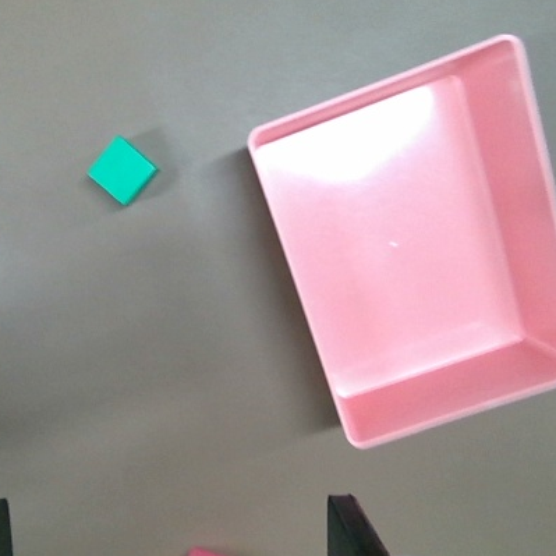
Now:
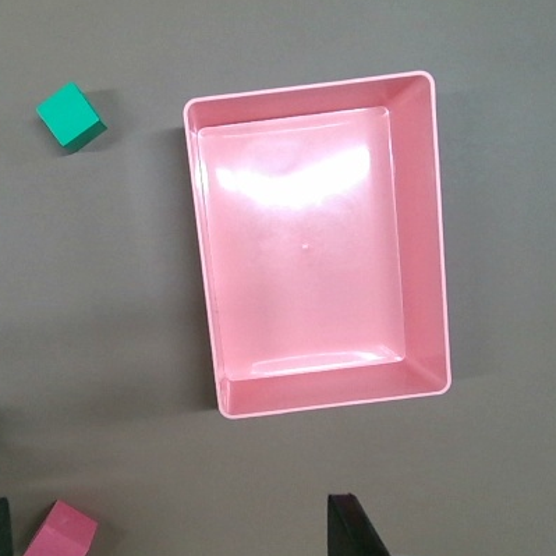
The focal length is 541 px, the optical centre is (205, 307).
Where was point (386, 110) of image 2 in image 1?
[457, 79]
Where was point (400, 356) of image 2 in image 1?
[518, 334]
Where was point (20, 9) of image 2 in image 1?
[43, 67]
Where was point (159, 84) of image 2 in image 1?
[205, 110]
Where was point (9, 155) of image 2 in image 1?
[66, 221]
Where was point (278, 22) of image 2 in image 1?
[318, 12]
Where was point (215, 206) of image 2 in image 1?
[293, 225]
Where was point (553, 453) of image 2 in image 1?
out of view
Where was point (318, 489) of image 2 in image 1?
[454, 485]
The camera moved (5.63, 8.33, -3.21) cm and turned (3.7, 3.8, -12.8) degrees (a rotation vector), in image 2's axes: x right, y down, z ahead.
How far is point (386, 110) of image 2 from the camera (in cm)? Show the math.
Same point in image 1: (457, 79)
Lens distortion: small
Corrected for the turn = (457, 79) rotated by (-3.7, -3.8, 12.8) degrees = (448, 179)
Disparity in y = 179 - 110 = 69 px
Pixels from centre = 179 - 307 = -128 px
Depth = (focal length * move down - pixels from centre * move ahead) / disparity = (541 * 8.33 - (-128) * (-3.21)) / 69 = (4506.53 - 410.88) / 69 = 4095.65 / 69 = 59.4 cm
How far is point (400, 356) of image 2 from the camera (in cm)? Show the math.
Same point in image 1: (518, 334)
Lens distortion: small
Corrected for the turn = (518, 334) rotated by (-3.7, -3.8, 12.8) degrees = (458, 431)
Disparity in y = 431 - 356 = 75 px
Pixels from centre = 431 - 307 = 124 px
Depth = (focal length * move down - pixels from centre * move ahead) / disparity = (541 * 8.33 - 124 * (-3.21)) / 75 = (4506.53 - (-398.04)) / 75 = 4904.57 / 75 = 65.4 cm
